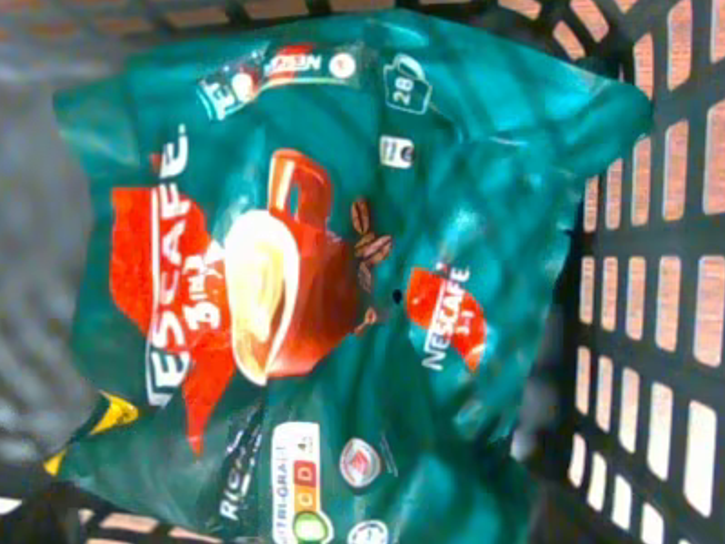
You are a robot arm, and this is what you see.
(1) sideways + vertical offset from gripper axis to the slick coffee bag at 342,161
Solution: 1.1 cm to the right; 3.0 cm up
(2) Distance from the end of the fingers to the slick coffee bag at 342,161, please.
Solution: roughly 12.8 cm
